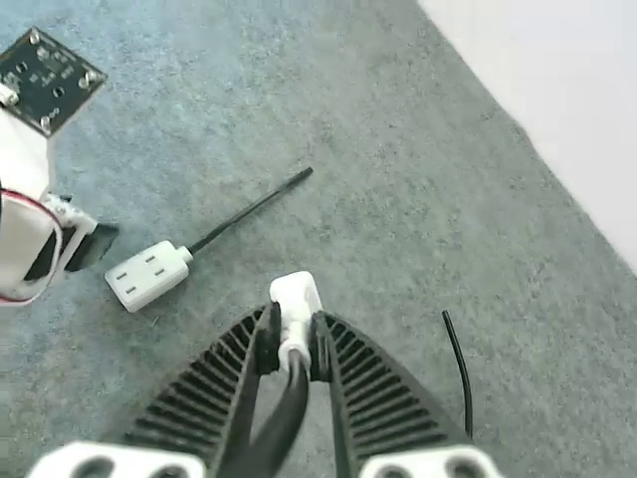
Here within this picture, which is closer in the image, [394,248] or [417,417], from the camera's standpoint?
[417,417]

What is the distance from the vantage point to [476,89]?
47.6cm

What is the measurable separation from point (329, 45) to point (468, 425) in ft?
1.227

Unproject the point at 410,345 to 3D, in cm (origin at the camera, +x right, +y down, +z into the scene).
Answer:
(6.4, 8.2, 34.8)

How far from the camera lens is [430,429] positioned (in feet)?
0.273

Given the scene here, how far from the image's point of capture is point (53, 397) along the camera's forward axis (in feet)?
0.948

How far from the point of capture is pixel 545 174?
44.6 centimetres

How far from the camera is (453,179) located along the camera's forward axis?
421 millimetres

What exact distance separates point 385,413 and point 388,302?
0.273m

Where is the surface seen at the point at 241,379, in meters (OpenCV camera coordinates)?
(-0.019, 0.030, 0.096)

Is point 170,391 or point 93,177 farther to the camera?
point 93,177

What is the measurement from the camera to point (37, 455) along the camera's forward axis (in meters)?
0.275

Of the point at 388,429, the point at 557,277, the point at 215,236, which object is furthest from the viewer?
the point at 557,277

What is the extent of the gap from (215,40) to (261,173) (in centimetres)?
15.4

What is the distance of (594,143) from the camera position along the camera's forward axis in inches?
15.92

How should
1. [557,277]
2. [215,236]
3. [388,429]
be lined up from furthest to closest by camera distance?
[557,277], [215,236], [388,429]

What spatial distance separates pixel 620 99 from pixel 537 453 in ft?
0.950

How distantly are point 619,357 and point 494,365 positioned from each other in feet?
0.387

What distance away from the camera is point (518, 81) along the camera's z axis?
0.446 metres

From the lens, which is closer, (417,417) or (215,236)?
(417,417)

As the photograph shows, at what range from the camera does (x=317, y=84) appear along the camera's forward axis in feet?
1.436

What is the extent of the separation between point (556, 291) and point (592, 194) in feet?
0.346

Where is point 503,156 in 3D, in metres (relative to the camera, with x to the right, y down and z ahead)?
(0.173, -0.082, 0.445)
